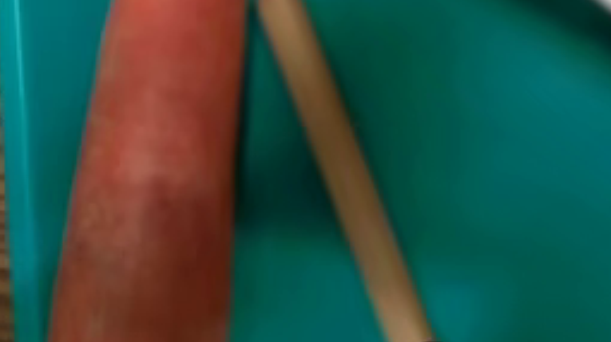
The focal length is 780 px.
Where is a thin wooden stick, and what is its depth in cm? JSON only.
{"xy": [283, 15], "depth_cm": 12.7}
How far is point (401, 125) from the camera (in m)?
0.124
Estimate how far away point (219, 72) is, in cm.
11.9
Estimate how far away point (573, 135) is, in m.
0.117
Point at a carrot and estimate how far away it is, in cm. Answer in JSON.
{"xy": [140, 292], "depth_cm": 11.3}
